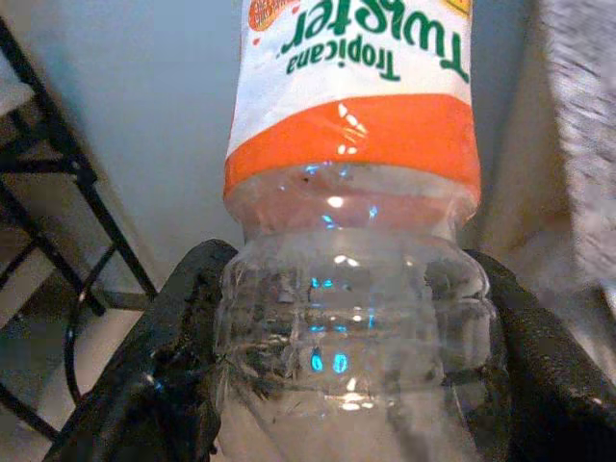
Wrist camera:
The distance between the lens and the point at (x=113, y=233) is 35 in.
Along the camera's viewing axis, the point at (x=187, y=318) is 3 in out.
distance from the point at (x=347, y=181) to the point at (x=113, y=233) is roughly 37 in
